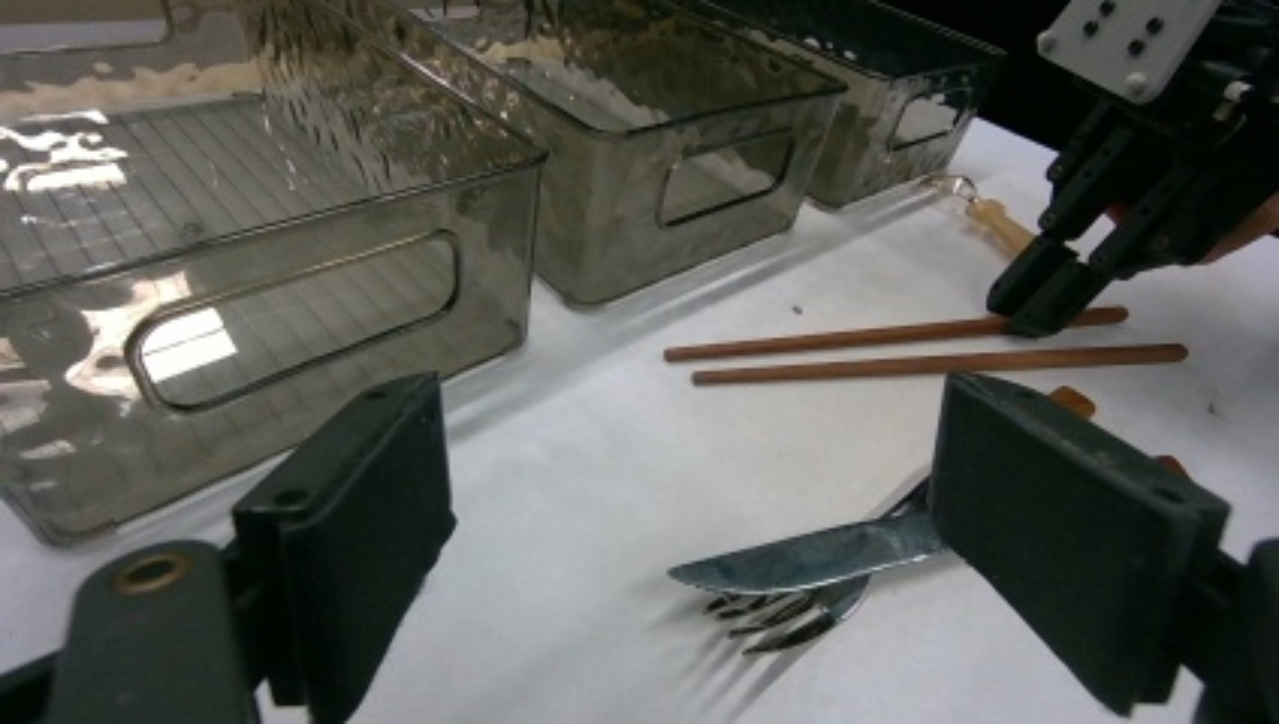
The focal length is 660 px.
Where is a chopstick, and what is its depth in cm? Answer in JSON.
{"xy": [1108, 315], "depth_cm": 33.1}
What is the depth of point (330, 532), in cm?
6.4
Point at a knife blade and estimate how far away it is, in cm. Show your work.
Position in the image: (837, 553)
Edge pixels: (801, 535), (813, 588)
Apparent size = √((813 − 801)² + (588 − 535)²) = 54 px
Physical size ≈ 1.5 cm
Distance = focal length × physical size / apparent size = 660 × 1.5 / 54 = 18.3 cm
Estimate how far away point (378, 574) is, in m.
0.074
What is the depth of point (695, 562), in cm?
17.9
